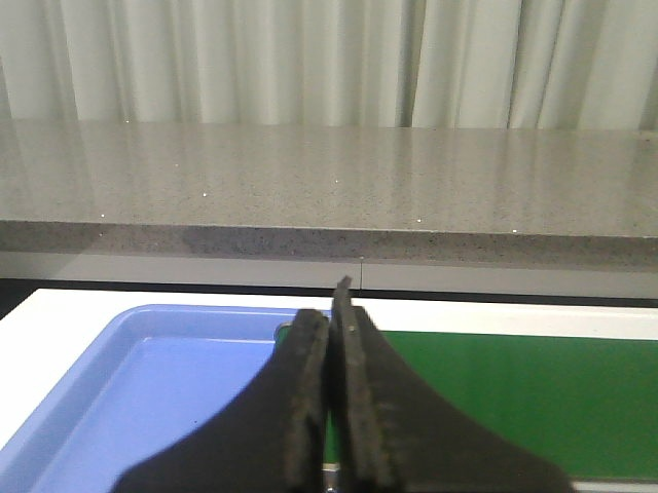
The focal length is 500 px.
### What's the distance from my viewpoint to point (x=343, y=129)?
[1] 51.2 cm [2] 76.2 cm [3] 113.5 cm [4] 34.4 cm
3

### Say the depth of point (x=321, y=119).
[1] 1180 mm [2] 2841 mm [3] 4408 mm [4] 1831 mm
1

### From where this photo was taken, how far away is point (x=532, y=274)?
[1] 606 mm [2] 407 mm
1

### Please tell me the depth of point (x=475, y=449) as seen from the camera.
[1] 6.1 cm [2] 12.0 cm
1

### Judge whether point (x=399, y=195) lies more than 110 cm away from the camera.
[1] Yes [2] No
2

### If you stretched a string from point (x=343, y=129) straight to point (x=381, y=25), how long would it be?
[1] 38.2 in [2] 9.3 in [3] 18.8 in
2

